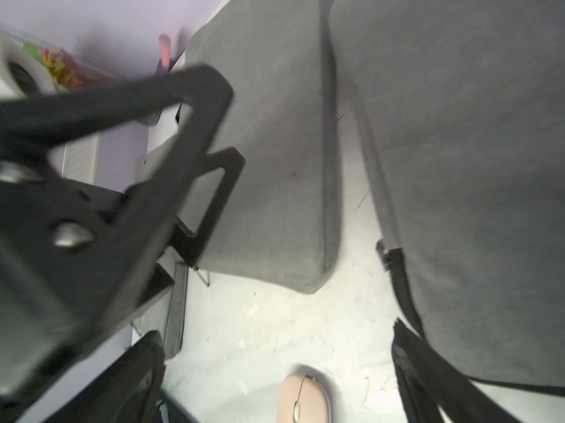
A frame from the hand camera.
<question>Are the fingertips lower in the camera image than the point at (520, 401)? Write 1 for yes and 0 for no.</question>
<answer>0</answer>
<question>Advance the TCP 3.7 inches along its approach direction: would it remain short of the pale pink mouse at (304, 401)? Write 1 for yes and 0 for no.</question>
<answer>0</answer>
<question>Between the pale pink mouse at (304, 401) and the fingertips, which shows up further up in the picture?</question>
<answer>the fingertips</answer>
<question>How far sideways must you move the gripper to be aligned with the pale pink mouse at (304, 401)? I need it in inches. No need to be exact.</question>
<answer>1 inch to the right</answer>
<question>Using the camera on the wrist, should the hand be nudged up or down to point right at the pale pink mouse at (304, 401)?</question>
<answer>down</answer>
